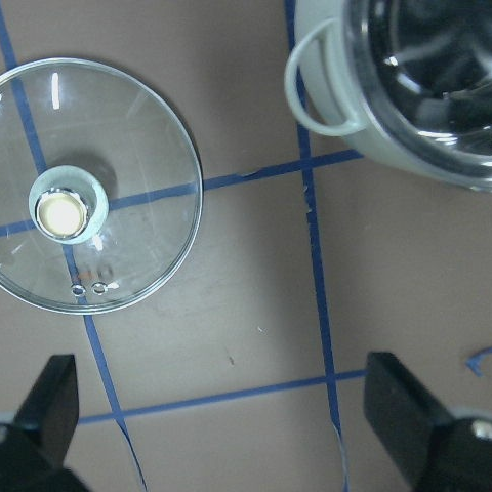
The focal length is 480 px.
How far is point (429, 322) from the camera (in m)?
0.49
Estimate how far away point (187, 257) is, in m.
0.47
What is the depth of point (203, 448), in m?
0.55
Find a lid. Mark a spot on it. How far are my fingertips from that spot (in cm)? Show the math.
Where the fingertips would meet: at (220, 360), depth: about 15.9 cm
Lid: at (73, 178), depth: about 39.8 cm
Ahead = object depth - fingertip depth = 39.8 - 15.9 = 23.9 cm
Right of the fingertips: about -10.5 cm
Down from the fingertips: about -9.3 cm
Distance = sqrt(ahead^2 + right^2 + down^2) = sqrt(23.9^2 + (-10.5)^2 + (-9.3)^2) = 27.7 cm
